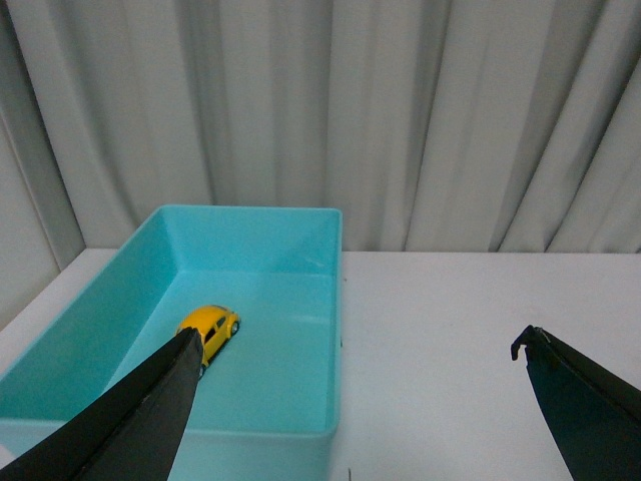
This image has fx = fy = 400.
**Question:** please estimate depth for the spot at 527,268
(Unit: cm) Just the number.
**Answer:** 59.8

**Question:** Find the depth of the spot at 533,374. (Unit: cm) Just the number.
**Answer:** 9.7

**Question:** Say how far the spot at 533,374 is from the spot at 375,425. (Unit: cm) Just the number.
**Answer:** 30.0

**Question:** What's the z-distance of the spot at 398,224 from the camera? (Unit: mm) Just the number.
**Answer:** 547

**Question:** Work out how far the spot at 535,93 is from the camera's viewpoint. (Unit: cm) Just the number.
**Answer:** 44.7

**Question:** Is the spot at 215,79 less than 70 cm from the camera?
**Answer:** Yes.

